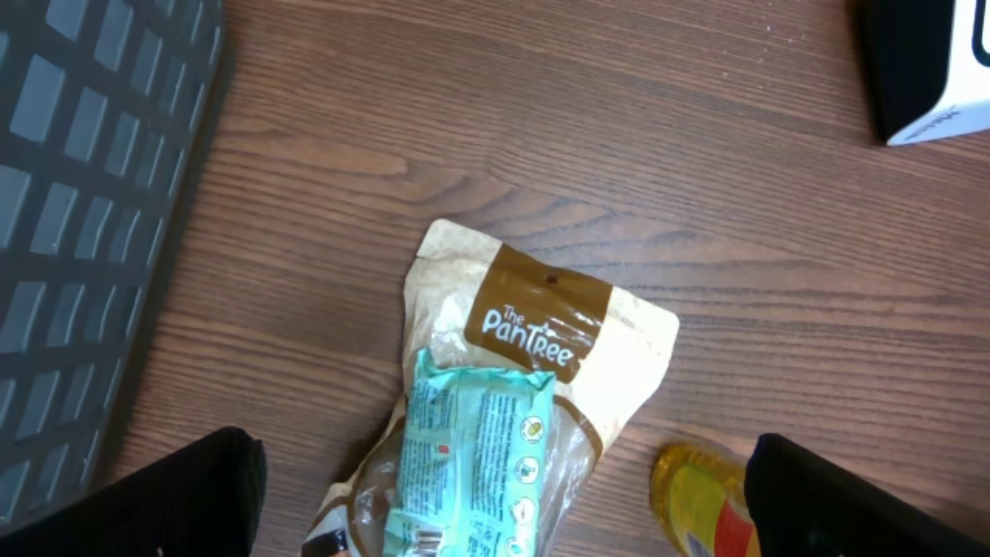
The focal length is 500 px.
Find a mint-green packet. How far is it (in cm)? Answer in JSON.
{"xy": [472, 466], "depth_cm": 24.2}
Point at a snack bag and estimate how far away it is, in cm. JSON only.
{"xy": [542, 331], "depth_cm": 26.9}
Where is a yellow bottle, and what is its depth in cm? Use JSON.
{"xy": [704, 503], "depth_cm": 24.5}
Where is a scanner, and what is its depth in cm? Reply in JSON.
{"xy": [928, 70], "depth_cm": 28.1}
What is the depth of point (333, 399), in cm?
29.7
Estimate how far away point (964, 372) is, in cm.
32.4
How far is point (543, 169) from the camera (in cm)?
31.4
